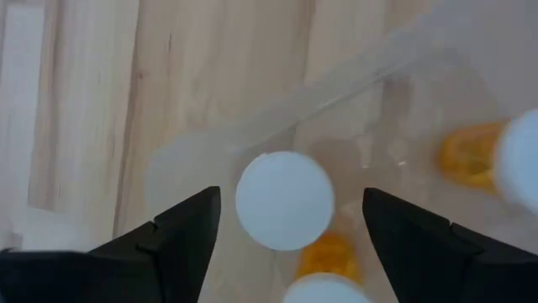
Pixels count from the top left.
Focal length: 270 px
How much should the hand move up or down, in its own frame, to line up with the cap located at (x=324, y=289)? (Unit: cm) A rough figure will do. Just the number. Use signs: + is up.
Answer:
-5
